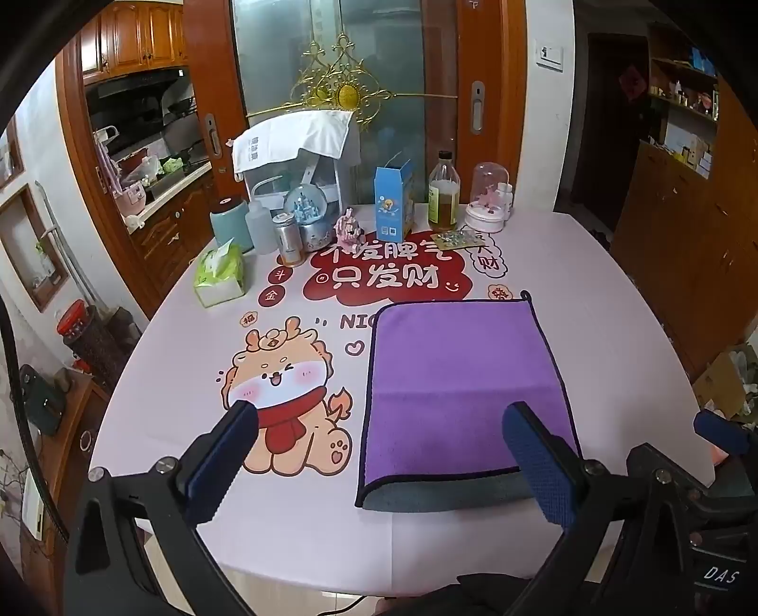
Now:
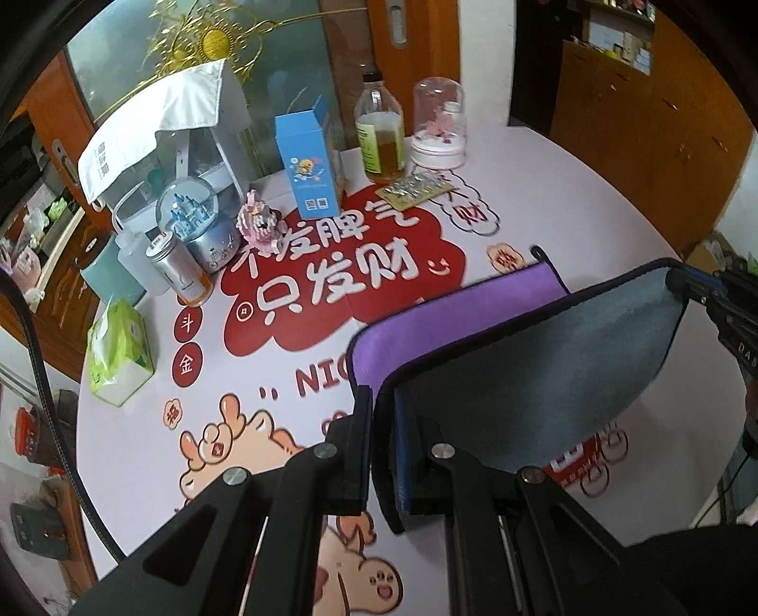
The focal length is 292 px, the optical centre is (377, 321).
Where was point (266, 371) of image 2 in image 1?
[324, 311]
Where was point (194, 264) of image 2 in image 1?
[299, 240]
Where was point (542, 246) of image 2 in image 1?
[530, 292]
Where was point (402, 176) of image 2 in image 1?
[452, 230]
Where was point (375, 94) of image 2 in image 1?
[444, 167]
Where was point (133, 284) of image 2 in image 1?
[247, 239]
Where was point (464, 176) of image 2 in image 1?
[496, 239]
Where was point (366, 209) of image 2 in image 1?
[420, 244]
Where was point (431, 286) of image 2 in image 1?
[442, 295]
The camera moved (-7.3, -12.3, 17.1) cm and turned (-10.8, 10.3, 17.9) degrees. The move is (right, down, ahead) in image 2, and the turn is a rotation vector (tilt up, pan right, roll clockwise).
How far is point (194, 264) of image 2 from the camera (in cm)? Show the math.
Same point in image 1: (299, 240)
Lens distortion: too large to triangulate
Depth by eye ≈ 33.7 cm
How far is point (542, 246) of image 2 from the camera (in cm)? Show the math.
Same point in image 1: (530, 292)
Lens distortion: too large to triangulate
Depth by eye ≈ 36.0 cm
